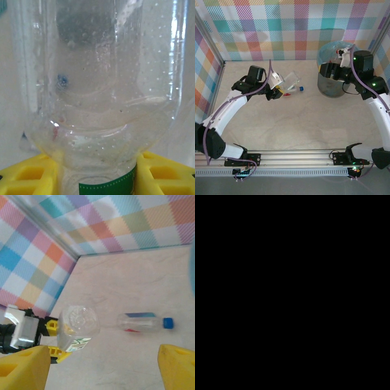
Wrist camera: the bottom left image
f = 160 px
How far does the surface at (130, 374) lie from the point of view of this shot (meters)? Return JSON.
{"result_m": 0.454}
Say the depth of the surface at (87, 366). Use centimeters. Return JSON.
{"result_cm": 55.2}
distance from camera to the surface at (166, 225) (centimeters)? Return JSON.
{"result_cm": 54.7}
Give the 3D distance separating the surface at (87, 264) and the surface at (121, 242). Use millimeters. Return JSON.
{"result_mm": 232}
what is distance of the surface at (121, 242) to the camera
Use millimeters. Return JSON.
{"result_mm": 725}
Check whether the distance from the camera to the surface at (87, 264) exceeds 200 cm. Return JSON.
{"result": false}
